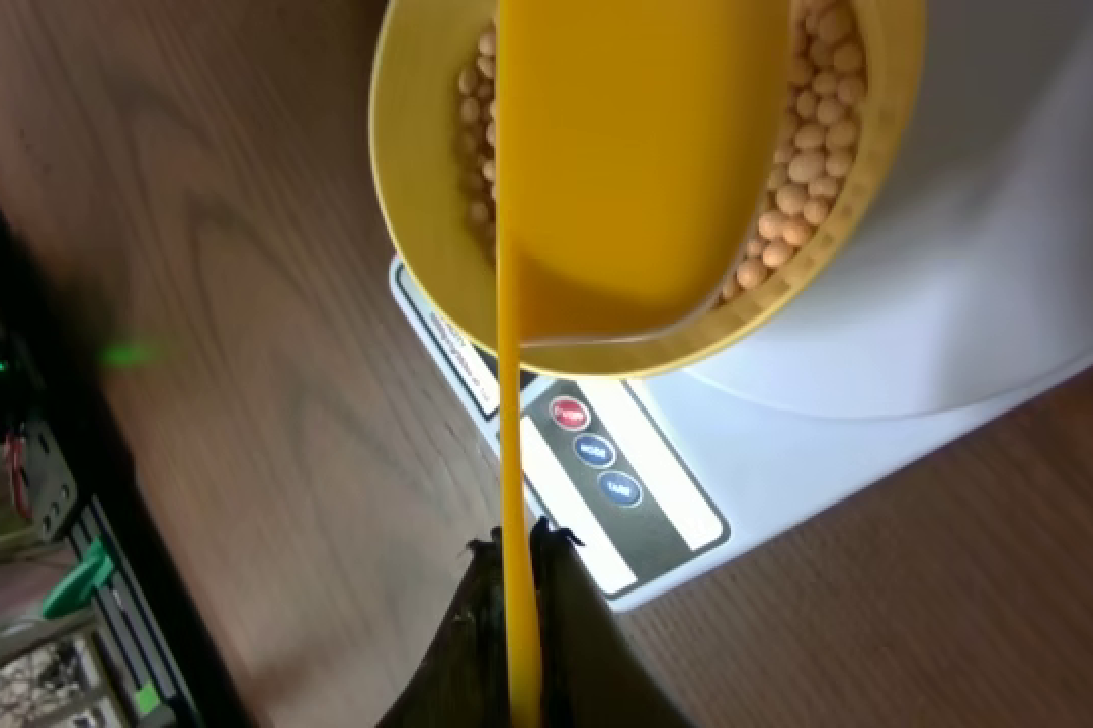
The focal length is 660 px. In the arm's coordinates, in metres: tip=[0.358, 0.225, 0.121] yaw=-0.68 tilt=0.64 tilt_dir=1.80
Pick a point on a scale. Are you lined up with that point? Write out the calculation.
Scale: at (986, 290)
Where the gripper would land if it went straight down: (701, 466)
Error right in the image ≈ 0.064 m
Error up in the image ≈ 0.048 m
Image right, in the arm's axes = (cos(yaw), sin(yaw)) = (cos(-0.68), sin(-0.68)) = (0.778, -0.629)
Image up, in the arm's axes = (-sin(yaw), cos(yaw)) = (0.629, 0.778)
Move = error right × image right + error up × image up = 0.064 × (0.778, -0.629) + 0.048 × (0.629, 0.778) = (0.080, -0.003) m
New position = tip + move = (0.358, 0.225) + (0.080, -0.003) = (0.438, 0.222) m
Length of the move = √(0.080² + (-0.003)²) = 0.080 m
Lined up (within 0.02 m)? 0.080 ≥ 0.02, so no
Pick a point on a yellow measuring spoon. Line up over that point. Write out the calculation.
Yellow measuring spoon: at (640, 79)
Where the gripper would land if it went straight down: (701, 466)
Error right in the image ≈ 0.014 m (measured in the arm's xy plane; from this camera angle, the point appears left of the landing spot)
Error up in the image ≈ 0.075 m
Image right, in the arm's axes = (cos(yaw), sin(yaw)) = (cos(-0.68), sin(-0.68)) = (0.778, -0.629)
Image up, in the arm's axes = (-sin(yaw), cos(yaw)) = (0.629, 0.778)
Move = error right × image right + error up × image up = 0.014 × (0.778, -0.629) + 0.075 × (0.629, 0.778) = (0.058, 0.050) m
New position = tip + move = (0.358, 0.225) + (0.058, 0.050) = (0.416, 0.275) m
Length of the move = √(0.058² + 0.050²) = 0.077 m
Lined up before moving (within 0.02 m)? 0.077 ≥ 0.02, so no
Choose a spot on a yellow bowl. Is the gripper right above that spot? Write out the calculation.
Yellow bowl: at (415, 112)
Where the gripper would land if it went straight down: (701, 466)
Error right in the image ≈ -0.052 m
Error up in the image ≈ 0.090 m
Image right, in the arm's axes = (cos(yaw), sin(yaw)) = (cos(-0.68), sin(-0.68)) = (0.778, -0.629)
Image up, in the arm's axes = (-sin(yaw), cos(yaw)) = (0.629, 0.778)
Move = error right × image right + error up × image up = -0.052 × (0.778, -0.629) + 0.090 × (0.629, 0.778) = (0.016, 0.103) m
New position = tip + move = (0.358, 0.225) + (0.016, 0.103) = (0.374, 0.328) m
Length of the move = √(0.016² + 0.103²) = 0.104 m
Lined up (within 0.02 m)? 0.104 ≥ 0.02, so no
